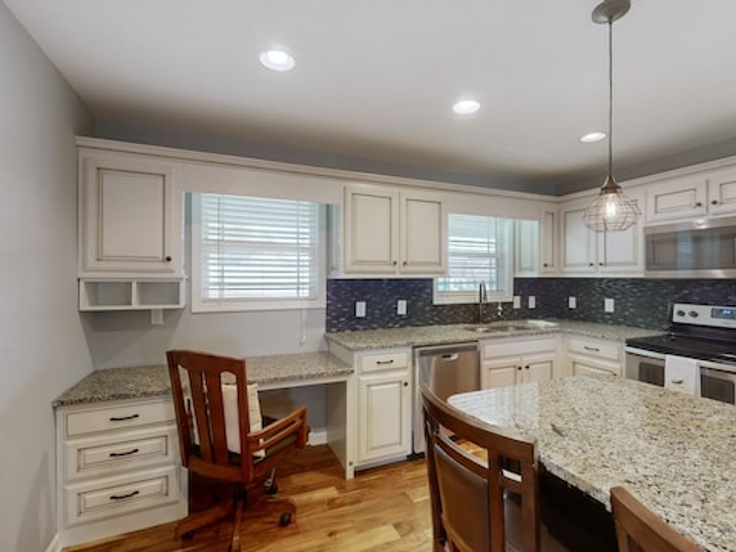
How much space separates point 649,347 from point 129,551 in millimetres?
3384

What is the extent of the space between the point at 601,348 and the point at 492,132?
1.93 metres

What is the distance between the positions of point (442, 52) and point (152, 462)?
2.54 meters

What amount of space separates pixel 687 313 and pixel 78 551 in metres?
4.21

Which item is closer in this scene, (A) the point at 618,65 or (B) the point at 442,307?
(A) the point at 618,65

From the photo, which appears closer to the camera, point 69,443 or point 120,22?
point 120,22

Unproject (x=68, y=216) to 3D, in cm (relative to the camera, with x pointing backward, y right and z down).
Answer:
(-211, -156, -31)

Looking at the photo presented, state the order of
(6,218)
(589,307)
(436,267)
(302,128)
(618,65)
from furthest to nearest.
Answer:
(589,307) → (436,267) → (302,128) → (618,65) → (6,218)

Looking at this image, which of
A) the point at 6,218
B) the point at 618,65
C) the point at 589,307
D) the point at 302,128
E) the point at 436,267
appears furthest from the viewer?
the point at 589,307

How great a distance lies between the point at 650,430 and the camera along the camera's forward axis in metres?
1.23

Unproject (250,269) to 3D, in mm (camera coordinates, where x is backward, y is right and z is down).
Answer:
(-2984, -877, -52)

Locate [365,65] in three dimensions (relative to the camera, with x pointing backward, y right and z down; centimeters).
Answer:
(-186, -1, -100)

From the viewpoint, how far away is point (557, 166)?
3.53 meters

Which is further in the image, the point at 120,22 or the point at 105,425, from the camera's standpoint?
the point at 105,425

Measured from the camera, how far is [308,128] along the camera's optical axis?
2643 mm

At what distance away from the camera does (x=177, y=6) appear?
1490 mm

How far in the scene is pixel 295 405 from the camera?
3066 mm

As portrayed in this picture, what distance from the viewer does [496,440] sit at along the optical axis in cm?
84

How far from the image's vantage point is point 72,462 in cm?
201

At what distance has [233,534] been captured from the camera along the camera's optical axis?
1990mm

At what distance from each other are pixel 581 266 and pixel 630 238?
50 cm

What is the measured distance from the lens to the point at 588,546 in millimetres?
1040

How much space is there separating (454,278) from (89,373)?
9.48 ft
